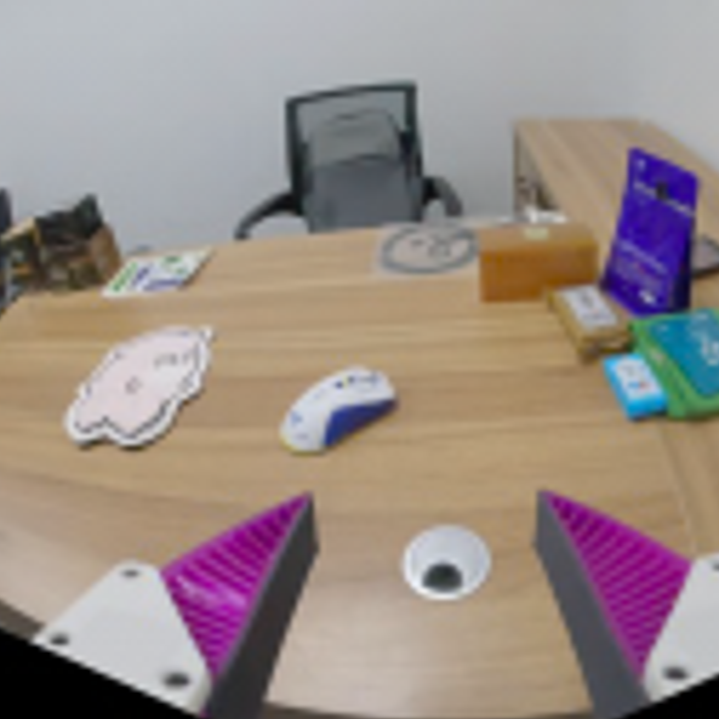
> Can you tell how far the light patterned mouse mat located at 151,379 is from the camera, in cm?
61.0 cm
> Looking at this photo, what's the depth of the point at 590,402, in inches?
18.0 in
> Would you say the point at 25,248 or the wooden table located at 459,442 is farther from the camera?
the point at 25,248
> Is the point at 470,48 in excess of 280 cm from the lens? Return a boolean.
false
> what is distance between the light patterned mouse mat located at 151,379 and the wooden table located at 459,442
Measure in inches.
15.6 in
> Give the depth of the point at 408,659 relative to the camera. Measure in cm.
30.6 cm
